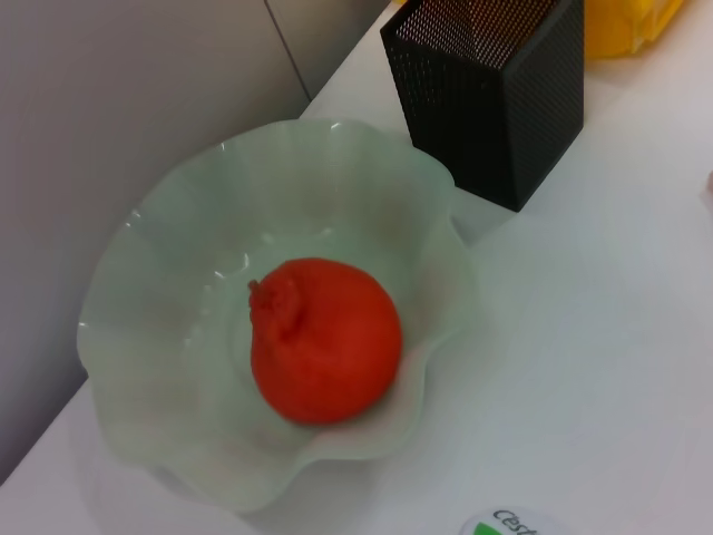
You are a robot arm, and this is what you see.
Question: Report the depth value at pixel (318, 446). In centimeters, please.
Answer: 29.9 cm

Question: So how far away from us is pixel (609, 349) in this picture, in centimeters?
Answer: 33.4 cm

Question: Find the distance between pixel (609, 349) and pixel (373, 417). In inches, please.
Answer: 4.7 in

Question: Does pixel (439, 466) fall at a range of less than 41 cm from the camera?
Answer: yep

